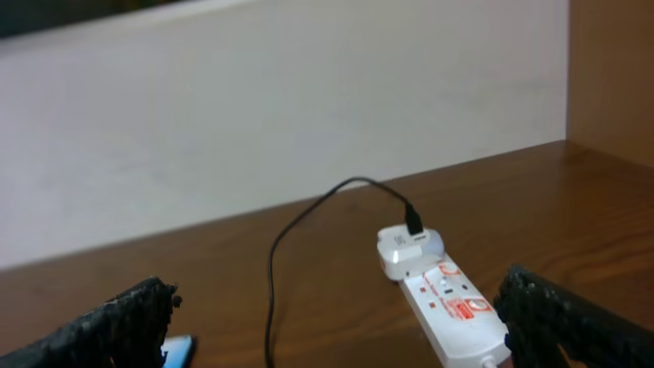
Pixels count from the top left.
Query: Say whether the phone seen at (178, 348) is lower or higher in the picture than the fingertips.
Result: lower
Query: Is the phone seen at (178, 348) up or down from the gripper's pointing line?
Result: down
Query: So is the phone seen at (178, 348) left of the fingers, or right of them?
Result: left
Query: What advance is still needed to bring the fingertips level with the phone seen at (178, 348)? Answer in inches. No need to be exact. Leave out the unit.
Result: 7
